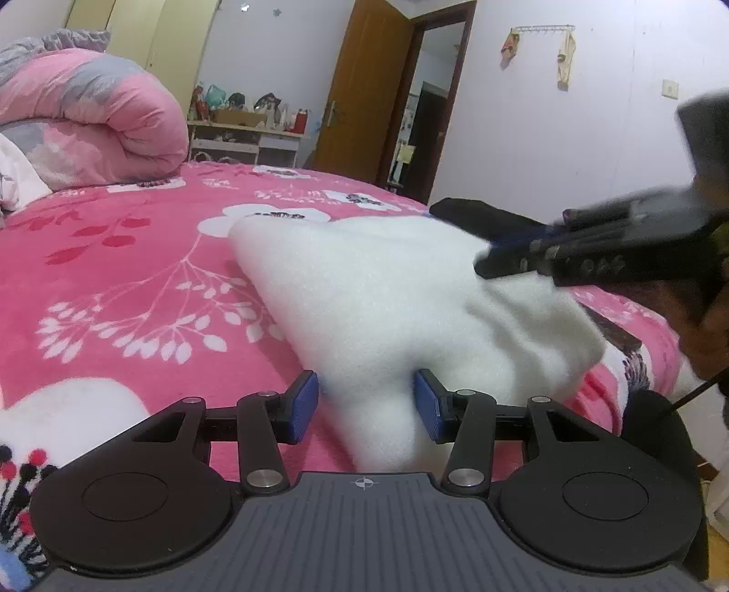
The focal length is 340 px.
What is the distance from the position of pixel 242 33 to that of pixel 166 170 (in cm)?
209.9

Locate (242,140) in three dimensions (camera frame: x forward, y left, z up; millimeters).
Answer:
(2004, 824, 1069)

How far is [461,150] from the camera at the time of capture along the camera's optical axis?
6.566 ft

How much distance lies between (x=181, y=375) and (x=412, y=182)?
3549mm

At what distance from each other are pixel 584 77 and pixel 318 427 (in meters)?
1.919

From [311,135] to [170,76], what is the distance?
1.144 metres

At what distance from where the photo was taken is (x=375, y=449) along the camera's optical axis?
133mm

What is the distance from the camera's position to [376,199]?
1.011 metres

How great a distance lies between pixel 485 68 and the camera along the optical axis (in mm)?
1734

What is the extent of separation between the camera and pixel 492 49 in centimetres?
165.4

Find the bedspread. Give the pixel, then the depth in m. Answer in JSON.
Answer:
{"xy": [114, 273], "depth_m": 0.259}

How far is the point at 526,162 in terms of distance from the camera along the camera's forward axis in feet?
5.177

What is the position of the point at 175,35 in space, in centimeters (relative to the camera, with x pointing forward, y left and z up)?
(140.0, 119.2, 166.4)

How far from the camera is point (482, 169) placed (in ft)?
6.121

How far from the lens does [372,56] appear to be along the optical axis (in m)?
2.199

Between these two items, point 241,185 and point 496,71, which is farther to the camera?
point 496,71

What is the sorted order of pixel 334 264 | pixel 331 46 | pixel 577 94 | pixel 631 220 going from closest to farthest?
1. pixel 631 220
2. pixel 334 264
3. pixel 577 94
4. pixel 331 46

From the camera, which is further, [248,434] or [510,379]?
[510,379]

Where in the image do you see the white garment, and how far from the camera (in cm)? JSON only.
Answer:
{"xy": [387, 291], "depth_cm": 18.6}
